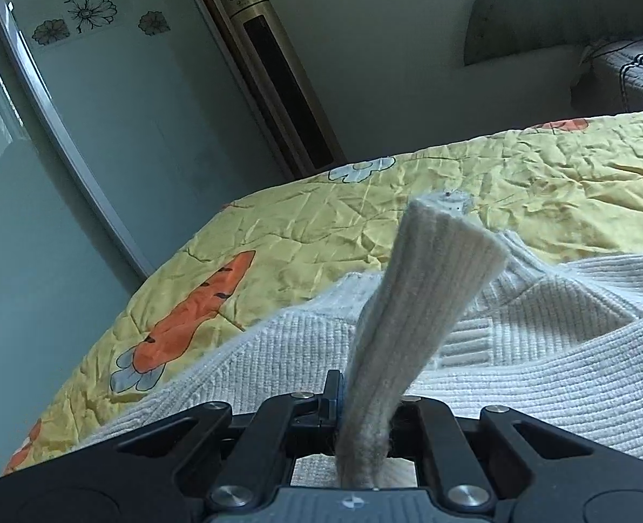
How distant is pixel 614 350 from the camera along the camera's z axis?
6.15 inches

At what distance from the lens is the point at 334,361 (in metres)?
0.254

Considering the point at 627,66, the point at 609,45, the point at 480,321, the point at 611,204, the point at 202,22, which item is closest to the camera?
the point at 480,321

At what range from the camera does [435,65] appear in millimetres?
1131

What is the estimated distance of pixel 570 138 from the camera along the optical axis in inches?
15.48

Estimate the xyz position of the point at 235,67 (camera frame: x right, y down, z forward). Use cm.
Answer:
(-32.3, -71.2, 133.5)

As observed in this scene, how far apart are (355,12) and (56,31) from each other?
0.888 m

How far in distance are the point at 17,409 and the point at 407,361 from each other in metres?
0.856

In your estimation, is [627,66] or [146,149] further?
[146,149]

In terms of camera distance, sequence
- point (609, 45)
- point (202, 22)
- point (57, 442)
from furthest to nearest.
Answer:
point (202, 22) > point (609, 45) > point (57, 442)

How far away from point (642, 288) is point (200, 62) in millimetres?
1346

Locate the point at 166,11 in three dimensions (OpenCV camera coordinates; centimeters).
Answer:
(-51.4, -81.3, 104.9)

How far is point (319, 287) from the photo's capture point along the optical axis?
0.355 meters

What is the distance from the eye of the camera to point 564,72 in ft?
3.218

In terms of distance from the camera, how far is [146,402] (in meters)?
0.252

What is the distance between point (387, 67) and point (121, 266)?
3.221 ft

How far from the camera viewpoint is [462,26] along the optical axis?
1030mm

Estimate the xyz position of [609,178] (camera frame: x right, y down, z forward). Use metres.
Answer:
(0.264, -0.081, 0.297)

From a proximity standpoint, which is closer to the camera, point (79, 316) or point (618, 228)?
point (618, 228)

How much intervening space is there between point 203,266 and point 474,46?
105.5 cm

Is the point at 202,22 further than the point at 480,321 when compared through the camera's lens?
Yes

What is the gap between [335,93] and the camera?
1277mm

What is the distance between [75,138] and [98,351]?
606 mm
